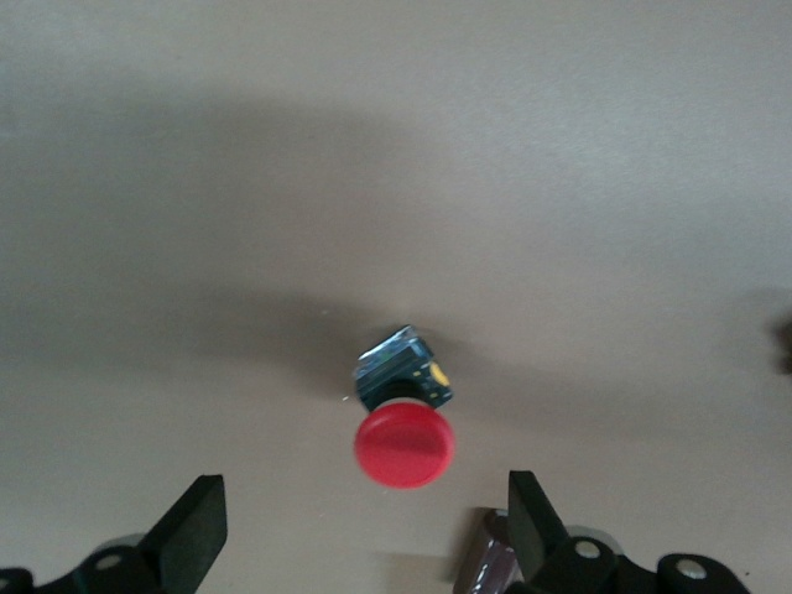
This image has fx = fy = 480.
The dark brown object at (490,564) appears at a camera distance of 28.0cm.
